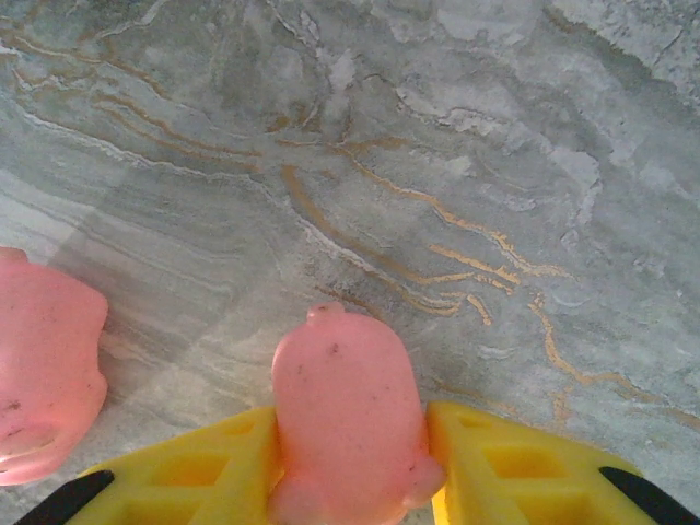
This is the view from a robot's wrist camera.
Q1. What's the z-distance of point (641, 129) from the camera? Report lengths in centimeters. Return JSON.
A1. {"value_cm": 10.1}

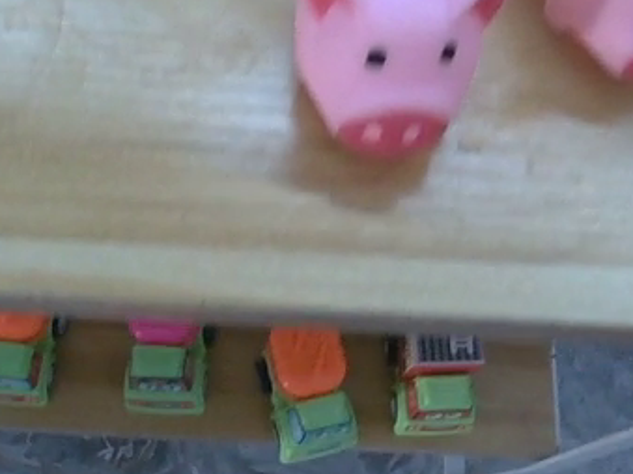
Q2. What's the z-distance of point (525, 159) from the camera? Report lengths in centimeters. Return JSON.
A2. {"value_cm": 12.9}

